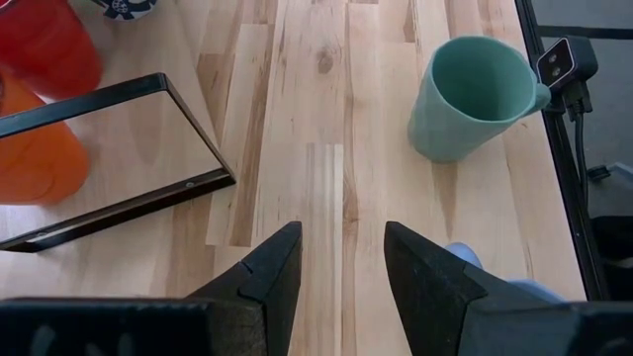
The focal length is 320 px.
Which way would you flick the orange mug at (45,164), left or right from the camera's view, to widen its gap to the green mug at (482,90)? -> Left.
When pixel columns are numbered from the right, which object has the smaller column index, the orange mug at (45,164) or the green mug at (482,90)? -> The green mug.
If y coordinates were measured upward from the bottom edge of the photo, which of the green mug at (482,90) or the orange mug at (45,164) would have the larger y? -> The green mug.
